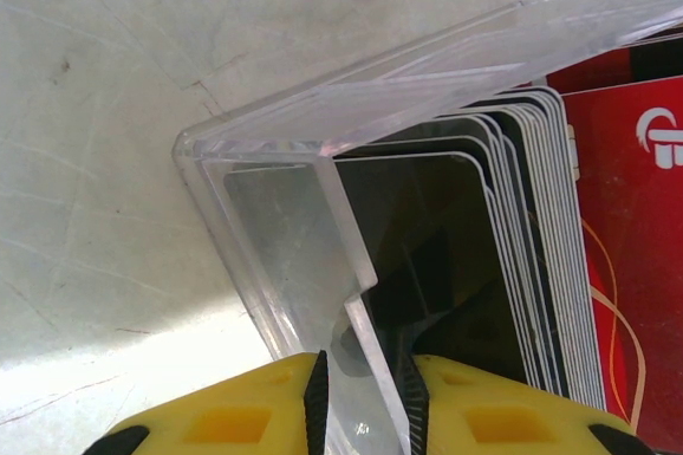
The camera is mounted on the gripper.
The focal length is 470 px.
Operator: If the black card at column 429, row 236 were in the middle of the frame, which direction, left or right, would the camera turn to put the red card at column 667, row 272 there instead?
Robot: right
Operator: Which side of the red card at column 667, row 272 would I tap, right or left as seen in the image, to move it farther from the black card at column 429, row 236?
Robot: left
